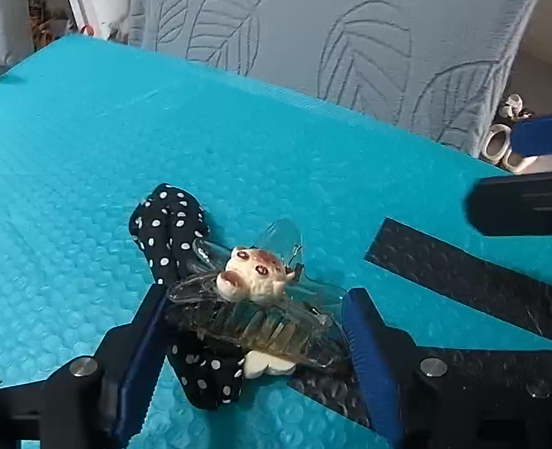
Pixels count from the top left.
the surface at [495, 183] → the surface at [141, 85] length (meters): 0.233
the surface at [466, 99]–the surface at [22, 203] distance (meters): 0.290
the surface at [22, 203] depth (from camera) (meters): 0.181
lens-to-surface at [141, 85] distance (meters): 0.243
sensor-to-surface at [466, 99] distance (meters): 0.225
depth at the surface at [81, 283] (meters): 0.152
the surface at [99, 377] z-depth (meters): 0.071
